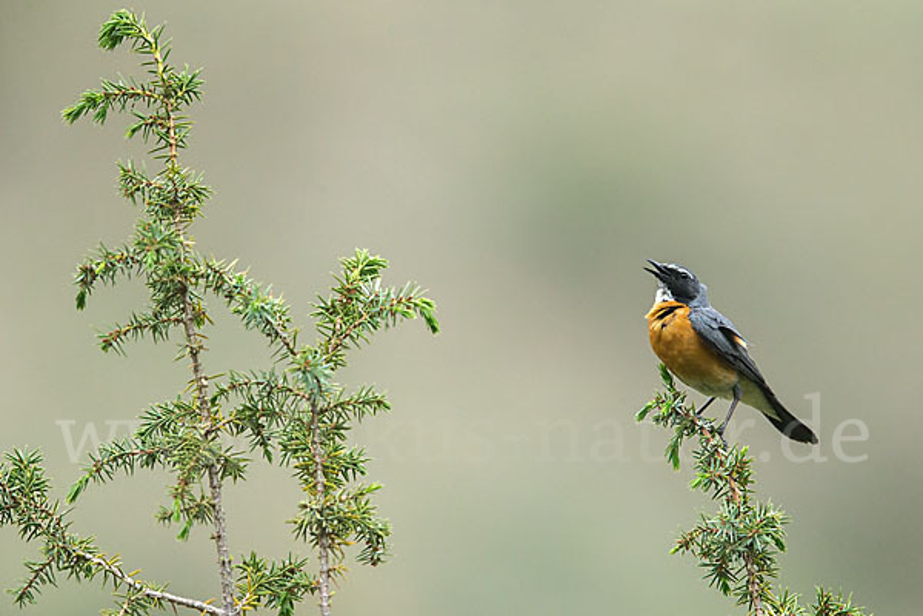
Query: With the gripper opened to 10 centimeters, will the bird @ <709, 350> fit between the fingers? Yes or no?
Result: yes
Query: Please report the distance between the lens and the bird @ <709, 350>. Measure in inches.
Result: The depth is 30.2 inches.
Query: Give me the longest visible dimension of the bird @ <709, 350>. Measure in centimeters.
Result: About 12.7 centimeters.
